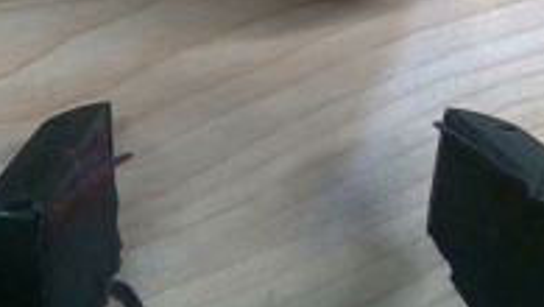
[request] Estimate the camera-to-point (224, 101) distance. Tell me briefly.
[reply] Point (224, 101) sits 12.1 centimetres from the camera.
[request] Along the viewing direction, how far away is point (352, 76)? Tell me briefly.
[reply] The z-distance from the camera to point (352, 76) is 13.0 centimetres.
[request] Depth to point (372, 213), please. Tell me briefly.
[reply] The distance from the camera to point (372, 213) is 11.7 centimetres.
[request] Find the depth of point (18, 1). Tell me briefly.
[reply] The camera sees point (18, 1) at a depth of 12.1 centimetres.
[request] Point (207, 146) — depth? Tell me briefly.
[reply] Point (207, 146) has a depth from the camera of 11.6 centimetres.
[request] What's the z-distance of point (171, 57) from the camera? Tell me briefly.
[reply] Along the camera's viewing axis, point (171, 57) is 12.3 centimetres out.
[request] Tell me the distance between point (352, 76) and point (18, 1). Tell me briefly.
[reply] Between point (352, 76) and point (18, 1), the distance is 7.2 centimetres.
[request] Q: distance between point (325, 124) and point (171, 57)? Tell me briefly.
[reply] A string stretched from point (325, 124) to point (171, 57) would measure 3.4 centimetres.
